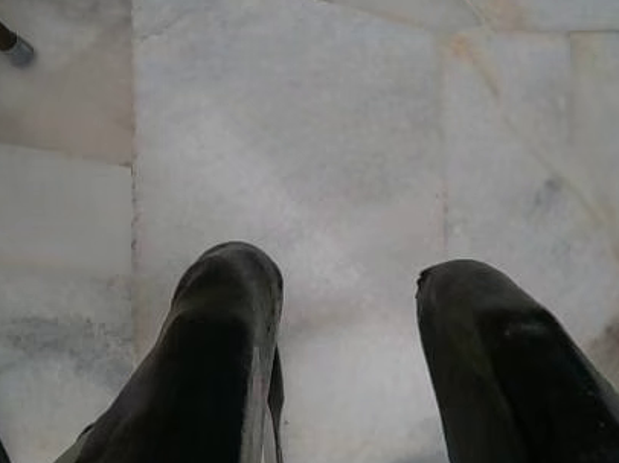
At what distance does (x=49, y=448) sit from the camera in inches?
23.29

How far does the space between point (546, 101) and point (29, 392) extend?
0.606 metres

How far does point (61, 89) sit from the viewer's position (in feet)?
1.982

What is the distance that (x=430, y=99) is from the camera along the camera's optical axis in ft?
2.086

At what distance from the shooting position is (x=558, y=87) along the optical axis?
2.089ft

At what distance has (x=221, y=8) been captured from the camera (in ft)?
2.020

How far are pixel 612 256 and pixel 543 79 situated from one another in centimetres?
20.2

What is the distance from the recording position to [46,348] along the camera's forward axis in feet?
1.953

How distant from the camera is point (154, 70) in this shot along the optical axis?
24.00 inches

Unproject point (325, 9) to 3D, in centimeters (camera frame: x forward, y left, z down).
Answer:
(62.0, -1.7, -22.6)

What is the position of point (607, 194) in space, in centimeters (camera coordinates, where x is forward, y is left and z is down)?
(63.8, -32.0, -4.0)

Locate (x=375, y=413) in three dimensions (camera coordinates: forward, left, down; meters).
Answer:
(0.609, -0.067, 0.185)

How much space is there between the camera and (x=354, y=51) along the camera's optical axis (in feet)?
2.032

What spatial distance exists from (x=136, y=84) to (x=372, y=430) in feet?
1.379

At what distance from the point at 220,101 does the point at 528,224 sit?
1.125 feet

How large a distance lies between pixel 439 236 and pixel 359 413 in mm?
199

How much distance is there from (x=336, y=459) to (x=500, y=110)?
401mm

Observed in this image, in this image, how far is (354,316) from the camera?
0.615 metres
